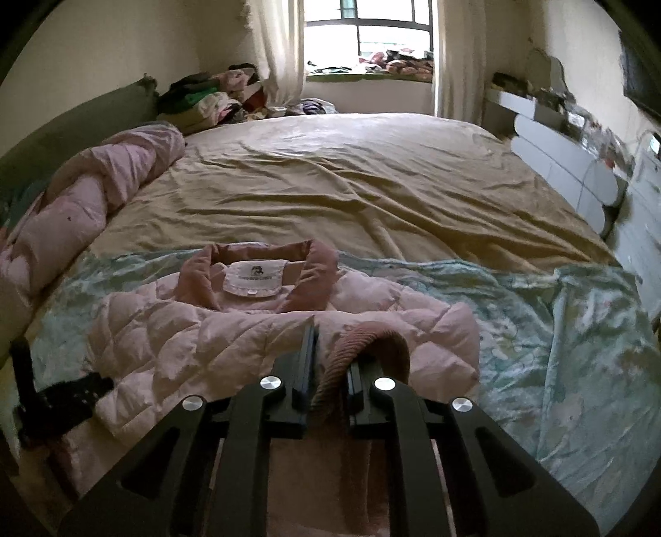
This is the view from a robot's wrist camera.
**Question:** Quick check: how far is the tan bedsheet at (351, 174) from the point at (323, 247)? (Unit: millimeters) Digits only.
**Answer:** 325

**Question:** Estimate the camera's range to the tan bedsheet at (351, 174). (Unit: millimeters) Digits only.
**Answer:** 595

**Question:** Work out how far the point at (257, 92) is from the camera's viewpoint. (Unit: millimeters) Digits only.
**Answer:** 1724

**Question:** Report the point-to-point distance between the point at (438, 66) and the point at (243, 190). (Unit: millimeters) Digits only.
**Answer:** 2226

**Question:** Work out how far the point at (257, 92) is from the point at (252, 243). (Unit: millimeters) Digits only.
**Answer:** 2048

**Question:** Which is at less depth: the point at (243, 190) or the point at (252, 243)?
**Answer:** point at (252, 243)

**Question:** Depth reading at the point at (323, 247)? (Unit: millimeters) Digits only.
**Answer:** 354

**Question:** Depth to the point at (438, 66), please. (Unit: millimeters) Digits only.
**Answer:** 1544

